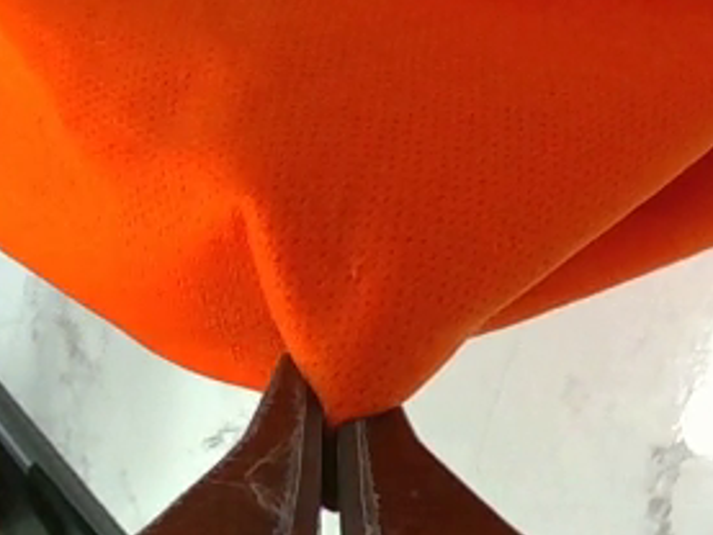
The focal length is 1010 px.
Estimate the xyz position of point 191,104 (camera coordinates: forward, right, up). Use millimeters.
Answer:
(146, -24, 24)

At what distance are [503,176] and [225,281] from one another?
0.136 feet

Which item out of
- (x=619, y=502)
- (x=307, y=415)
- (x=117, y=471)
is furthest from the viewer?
(x=117, y=471)

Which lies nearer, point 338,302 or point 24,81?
point 338,302

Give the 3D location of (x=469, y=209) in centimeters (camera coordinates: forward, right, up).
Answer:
(13.4, 1.5, 0.8)

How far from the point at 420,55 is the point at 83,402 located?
430mm

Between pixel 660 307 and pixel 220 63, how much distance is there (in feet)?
0.555

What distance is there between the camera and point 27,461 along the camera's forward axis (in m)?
0.585

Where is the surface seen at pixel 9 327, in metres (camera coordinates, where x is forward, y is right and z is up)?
(0.596, -0.206, -0.036)

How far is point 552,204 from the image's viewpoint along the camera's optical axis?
0.459ft

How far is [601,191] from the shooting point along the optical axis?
0.474ft

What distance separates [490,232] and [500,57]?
3.4 cm

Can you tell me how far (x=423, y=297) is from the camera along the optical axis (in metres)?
0.129

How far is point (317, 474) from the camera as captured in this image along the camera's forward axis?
9.9 centimetres

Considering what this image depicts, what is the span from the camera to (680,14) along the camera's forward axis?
0.175m

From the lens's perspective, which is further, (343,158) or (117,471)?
(117,471)

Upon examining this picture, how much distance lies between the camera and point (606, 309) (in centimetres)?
29.0

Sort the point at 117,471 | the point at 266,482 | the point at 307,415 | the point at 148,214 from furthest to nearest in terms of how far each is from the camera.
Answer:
1. the point at 117,471
2. the point at 148,214
3. the point at 307,415
4. the point at 266,482

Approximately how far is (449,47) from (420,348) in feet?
0.170

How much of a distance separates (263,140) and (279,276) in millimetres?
21

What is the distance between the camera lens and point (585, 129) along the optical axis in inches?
5.76

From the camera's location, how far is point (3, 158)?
0.559 ft

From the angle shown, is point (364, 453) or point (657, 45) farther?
point (657, 45)
